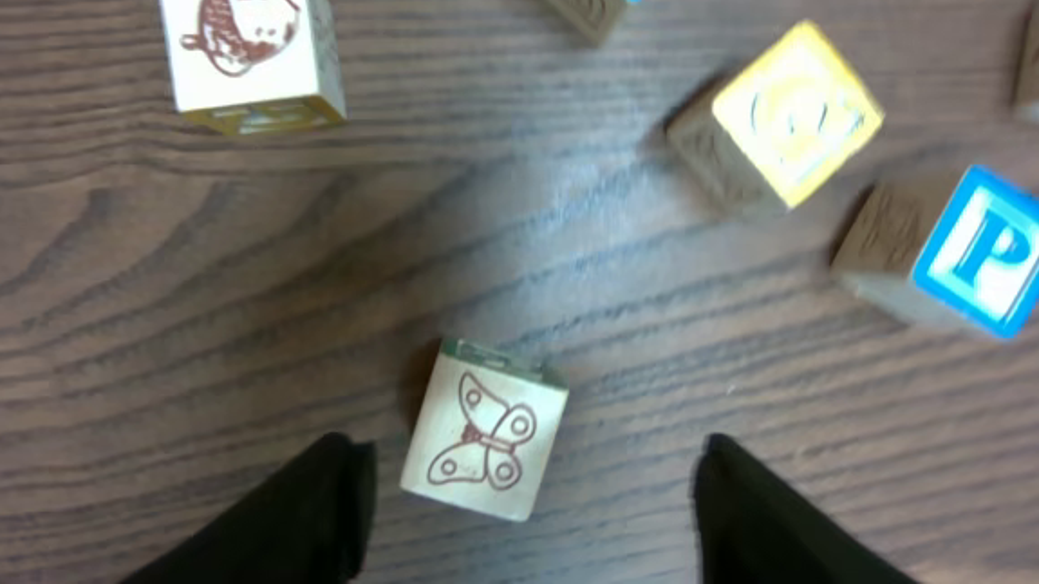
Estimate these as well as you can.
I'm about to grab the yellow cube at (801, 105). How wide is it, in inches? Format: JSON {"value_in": 1.2}
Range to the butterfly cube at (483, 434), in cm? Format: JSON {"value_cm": 12.5}
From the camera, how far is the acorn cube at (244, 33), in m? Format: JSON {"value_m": 0.120}
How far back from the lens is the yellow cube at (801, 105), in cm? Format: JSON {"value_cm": 12.8}
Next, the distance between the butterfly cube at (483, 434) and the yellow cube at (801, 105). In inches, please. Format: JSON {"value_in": 3.9}
